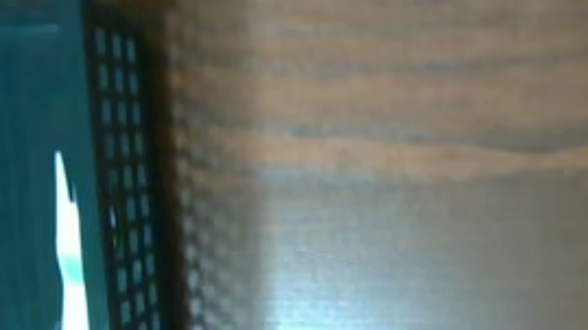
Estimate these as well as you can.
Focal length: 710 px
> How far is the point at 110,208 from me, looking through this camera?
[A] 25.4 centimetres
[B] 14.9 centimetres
A
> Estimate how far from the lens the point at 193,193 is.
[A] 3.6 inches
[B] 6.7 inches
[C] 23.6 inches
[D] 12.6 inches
D
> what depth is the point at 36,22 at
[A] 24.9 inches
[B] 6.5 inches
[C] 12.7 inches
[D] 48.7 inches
C
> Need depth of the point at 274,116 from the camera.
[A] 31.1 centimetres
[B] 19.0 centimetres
A
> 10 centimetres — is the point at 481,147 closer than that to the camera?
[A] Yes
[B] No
B
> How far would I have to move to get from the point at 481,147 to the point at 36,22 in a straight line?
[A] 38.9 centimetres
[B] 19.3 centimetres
B
